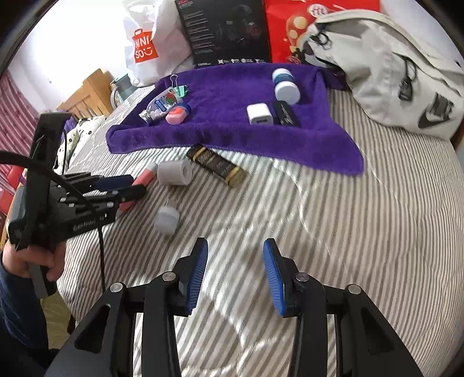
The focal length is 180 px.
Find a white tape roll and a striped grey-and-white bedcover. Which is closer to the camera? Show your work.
White tape roll: at (174, 173), depth ≈ 18.2 cm
Striped grey-and-white bedcover: at (385, 229), depth ≈ 13.0 cm
Compare the depths: 13.0 < 18.2
Closer: striped grey-and-white bedcover
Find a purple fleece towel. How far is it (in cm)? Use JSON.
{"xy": [219, 94], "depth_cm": 28.3}
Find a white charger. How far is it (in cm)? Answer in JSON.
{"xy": [258, 113], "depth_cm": 19.6}
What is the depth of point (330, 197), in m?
0.160
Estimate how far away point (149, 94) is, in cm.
29.8
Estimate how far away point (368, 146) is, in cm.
18.1
